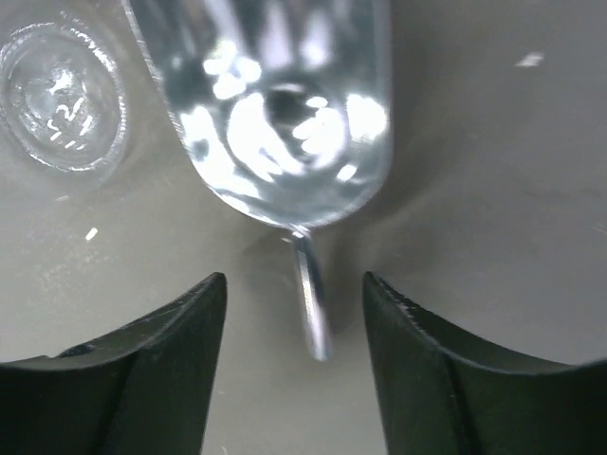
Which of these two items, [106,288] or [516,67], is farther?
[106,288]

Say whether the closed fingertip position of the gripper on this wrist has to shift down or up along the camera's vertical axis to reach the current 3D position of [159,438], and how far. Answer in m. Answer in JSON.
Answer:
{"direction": "down", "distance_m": 0.024}

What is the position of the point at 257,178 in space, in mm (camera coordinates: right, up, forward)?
(-14, 16, 113)

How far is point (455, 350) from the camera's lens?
7.6 cm

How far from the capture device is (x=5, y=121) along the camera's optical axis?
156mm

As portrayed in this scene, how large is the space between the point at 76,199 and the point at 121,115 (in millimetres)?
46

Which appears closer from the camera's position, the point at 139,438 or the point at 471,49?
the point at 139,438

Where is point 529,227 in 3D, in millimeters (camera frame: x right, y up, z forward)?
(85, 1, 139)

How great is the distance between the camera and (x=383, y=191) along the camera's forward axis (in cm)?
14.2

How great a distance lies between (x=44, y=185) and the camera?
163 millimetres

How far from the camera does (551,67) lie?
0.397ft

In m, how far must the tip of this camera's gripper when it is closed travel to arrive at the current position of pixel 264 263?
0.018

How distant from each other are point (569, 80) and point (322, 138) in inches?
3.37

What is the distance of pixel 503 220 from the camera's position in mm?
139

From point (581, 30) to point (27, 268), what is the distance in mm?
247

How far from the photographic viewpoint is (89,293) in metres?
0.179

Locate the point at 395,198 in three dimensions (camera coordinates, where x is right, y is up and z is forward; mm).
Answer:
(36, 12, 143)

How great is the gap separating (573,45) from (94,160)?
182 millimetres

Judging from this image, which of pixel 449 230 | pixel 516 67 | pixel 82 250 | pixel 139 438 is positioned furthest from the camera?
pixel 82 250

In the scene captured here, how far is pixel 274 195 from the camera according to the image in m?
0.116

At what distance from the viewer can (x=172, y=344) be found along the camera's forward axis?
85 millimetres

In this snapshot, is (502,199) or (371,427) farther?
(371,427)

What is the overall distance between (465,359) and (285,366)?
12.2 centimetres

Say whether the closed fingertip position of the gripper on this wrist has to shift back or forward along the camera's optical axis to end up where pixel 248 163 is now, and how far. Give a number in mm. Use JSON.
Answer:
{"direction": "back", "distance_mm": 37}

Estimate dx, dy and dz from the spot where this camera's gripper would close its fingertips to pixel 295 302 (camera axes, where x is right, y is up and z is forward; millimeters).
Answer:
(0, -12, 15)

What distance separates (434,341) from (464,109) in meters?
0.086

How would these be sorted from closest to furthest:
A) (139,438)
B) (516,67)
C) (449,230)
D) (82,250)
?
1. (139,438)
2. (516,67)
3. (449,230)
4. (82,250)
